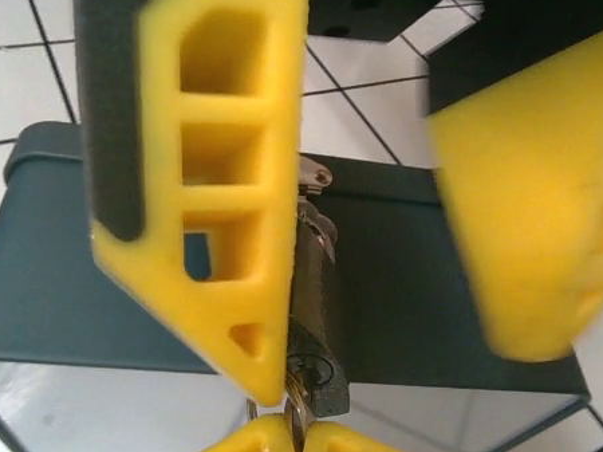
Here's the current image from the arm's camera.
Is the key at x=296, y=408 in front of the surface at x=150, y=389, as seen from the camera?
Yes.
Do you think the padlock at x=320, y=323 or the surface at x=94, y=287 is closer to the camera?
The padlock at x=320, y=323 is nearer.
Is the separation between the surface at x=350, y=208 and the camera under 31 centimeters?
Yes.
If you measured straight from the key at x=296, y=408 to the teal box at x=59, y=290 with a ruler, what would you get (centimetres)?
approx 7.3 centimeters
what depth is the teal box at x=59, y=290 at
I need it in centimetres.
I'd estimate 12.9 centimeters.
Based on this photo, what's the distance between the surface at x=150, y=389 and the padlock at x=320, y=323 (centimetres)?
approx 5.6 centimeters
